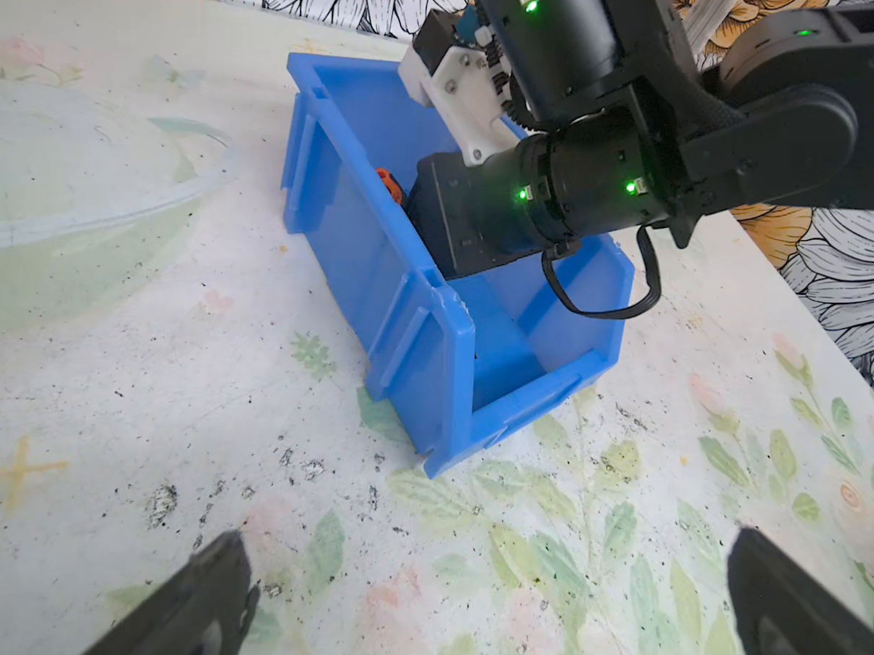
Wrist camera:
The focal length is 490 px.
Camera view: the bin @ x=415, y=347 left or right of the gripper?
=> left
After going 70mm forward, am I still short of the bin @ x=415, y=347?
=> yes
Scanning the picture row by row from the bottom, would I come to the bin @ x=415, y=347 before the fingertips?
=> no
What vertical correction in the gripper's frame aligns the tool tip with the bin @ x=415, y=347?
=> down 59mm
